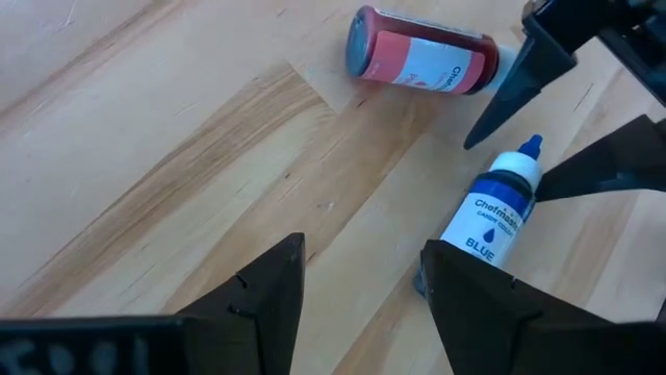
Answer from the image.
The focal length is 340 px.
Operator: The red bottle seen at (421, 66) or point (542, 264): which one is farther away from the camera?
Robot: Point (542, 264)
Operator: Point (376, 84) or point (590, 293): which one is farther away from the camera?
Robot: Point (590, 293)
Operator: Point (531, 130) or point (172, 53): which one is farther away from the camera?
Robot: Point (531, 130)
